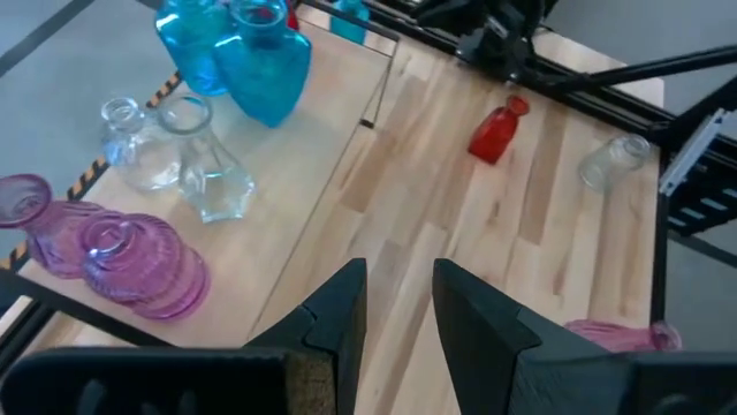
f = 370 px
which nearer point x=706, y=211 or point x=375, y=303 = Point x=375, y=303.
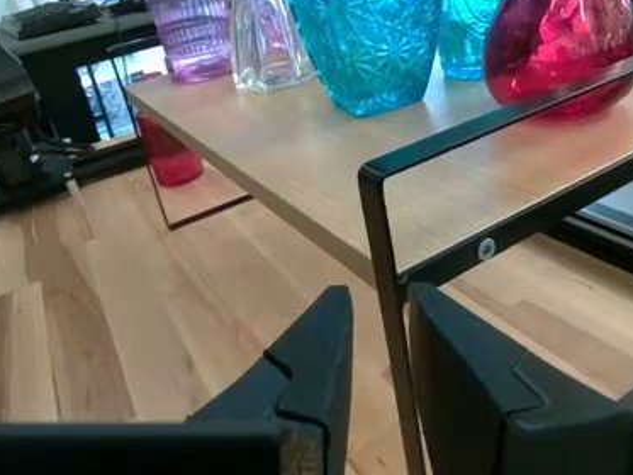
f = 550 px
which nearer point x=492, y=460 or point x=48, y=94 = Point x=492, y=460.
